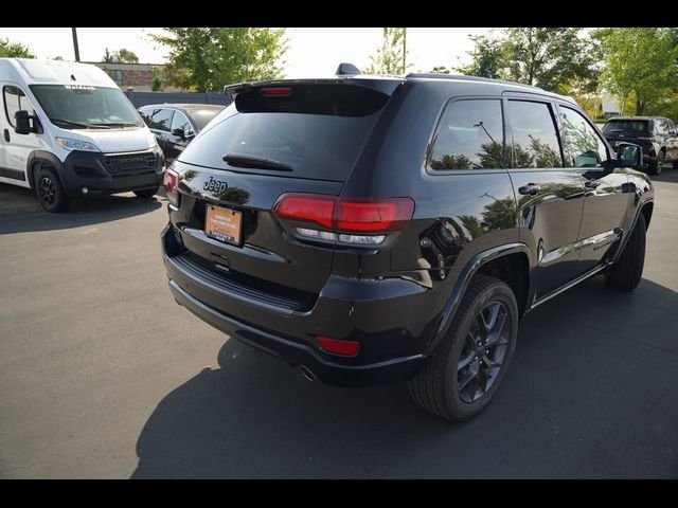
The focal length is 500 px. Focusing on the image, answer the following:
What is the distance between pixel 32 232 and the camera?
661 cm

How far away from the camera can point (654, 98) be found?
24.2 metres

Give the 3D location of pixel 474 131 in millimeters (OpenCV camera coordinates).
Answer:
(724, -656, 2654)

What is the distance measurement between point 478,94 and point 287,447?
82.9 inches

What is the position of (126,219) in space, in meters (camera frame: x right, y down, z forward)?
(-3.18, -0.52, 7.42)

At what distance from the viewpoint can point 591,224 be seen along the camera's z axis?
3.74 meters

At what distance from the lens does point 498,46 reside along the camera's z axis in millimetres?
31516

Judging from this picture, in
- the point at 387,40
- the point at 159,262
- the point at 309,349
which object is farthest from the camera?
the point at 387,40

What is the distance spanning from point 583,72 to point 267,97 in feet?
112

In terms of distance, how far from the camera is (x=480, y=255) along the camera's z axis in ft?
8.18

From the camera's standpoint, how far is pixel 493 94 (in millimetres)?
2807

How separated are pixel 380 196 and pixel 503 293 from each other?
43.3 inches

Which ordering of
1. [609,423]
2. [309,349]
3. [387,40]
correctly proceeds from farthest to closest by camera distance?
[387,40]
[609,423]
[309,349]

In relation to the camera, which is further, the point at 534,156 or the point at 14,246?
the point at 14,246

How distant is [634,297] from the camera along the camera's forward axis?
15.2 feet

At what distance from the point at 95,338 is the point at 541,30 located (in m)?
34.1

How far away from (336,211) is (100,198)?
7961 millimetres

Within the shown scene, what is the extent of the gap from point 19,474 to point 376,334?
1765 mm

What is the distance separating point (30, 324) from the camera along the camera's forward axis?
151 inches

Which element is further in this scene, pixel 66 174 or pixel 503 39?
pixel 503 39

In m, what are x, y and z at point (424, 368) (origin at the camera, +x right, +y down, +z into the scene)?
(0.43, 0.58, 2.48)

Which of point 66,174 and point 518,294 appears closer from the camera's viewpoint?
point 518,294

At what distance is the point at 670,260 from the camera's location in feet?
19.1
